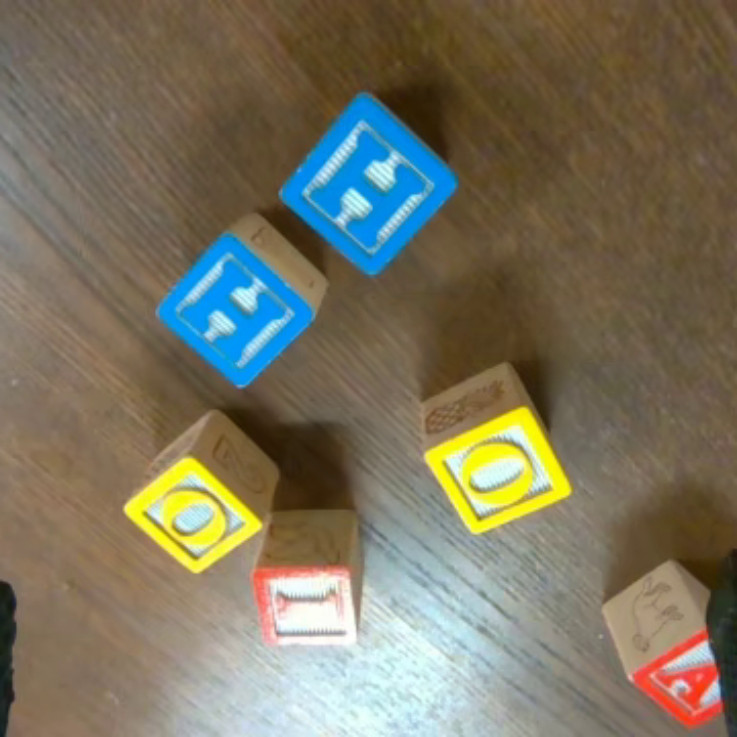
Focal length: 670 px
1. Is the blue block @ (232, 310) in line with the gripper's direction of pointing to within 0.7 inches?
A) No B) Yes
A
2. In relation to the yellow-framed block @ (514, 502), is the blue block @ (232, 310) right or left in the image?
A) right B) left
B
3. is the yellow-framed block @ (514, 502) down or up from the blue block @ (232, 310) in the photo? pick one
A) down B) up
A
